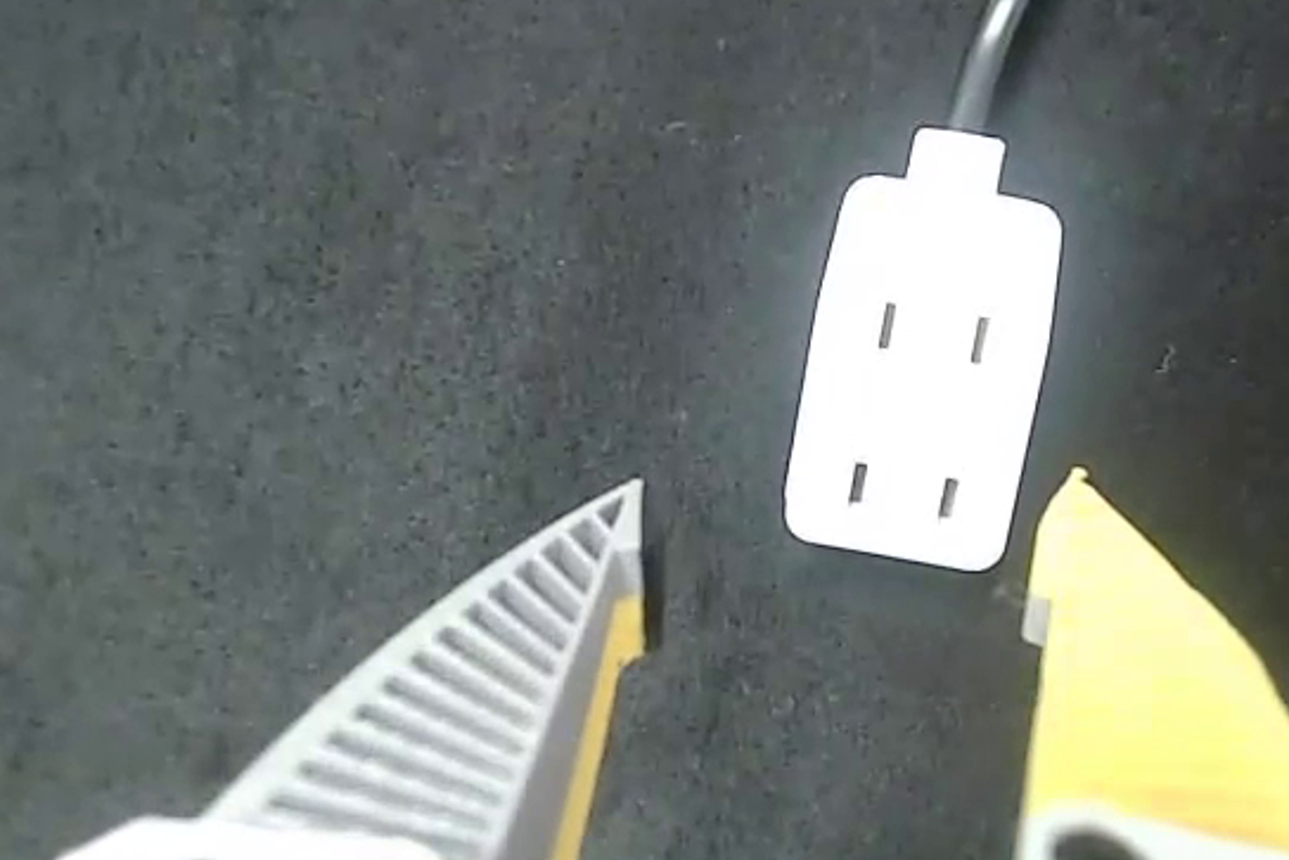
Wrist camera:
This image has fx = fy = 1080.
Input: How long is the white outlet socket, as best you can tell? In cm, please.
Output: 5.6
Input: Measured side to side, is the white outlet socket larger than 6 cm?
Output: No
Input: Straight-line distance, the white outlet socket at (925, 375) to the black table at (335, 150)? In cm, please.
Output: 8.8
